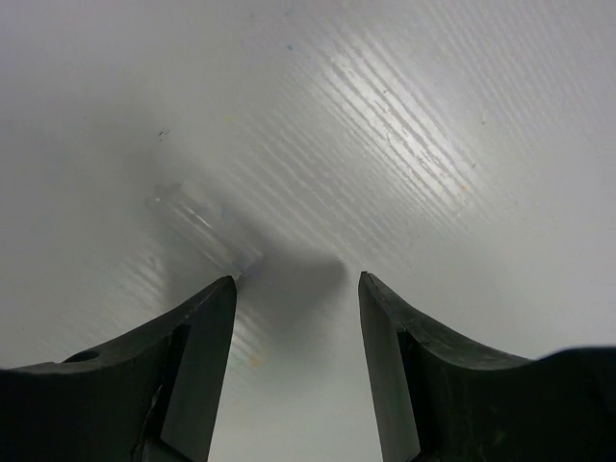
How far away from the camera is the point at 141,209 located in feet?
0.44

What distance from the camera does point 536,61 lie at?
0.492ft

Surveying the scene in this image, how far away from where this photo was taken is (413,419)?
0.236 ft

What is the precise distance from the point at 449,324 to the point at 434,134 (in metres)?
0.09

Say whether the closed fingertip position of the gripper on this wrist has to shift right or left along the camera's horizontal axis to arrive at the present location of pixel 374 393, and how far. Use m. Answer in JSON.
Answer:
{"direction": "right", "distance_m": 0.025}

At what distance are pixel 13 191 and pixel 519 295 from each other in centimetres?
21.2

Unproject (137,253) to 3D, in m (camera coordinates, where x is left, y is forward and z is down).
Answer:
(0.063, 0.139, 0.007)

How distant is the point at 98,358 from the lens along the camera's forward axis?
2.81 inches

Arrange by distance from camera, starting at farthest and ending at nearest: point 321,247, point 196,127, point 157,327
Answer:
point 321,247
point 196,127
point 157,327

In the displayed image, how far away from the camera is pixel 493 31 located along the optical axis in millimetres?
143

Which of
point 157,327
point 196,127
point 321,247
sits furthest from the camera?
point 321,247

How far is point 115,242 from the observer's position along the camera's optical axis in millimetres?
136

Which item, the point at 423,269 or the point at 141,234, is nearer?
the point at 141,234

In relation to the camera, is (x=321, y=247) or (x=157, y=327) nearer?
(x=157, y=327)

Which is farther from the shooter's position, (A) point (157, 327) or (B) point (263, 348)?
(B) point (263, 348)

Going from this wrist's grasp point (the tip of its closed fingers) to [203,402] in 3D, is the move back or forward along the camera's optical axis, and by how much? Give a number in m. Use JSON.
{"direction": "back", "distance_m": 0.045}

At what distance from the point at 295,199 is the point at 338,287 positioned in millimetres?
42

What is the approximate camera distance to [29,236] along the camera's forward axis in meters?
0.13

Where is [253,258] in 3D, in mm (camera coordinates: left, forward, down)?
(22, 149, 10)

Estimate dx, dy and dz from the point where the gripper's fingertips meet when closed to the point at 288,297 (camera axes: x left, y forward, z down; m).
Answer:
(0.004, 0.008, 0.007)

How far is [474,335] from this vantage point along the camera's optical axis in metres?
0.18

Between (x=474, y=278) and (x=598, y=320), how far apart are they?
84 millimetres

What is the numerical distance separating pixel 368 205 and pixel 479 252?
0.194 feet

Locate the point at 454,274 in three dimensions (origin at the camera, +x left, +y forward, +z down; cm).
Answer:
(-6.5, 17.0, 1.8)

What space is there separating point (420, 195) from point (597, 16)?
9.9cm

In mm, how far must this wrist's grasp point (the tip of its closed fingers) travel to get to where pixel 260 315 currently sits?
22

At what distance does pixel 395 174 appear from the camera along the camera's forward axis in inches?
5.95
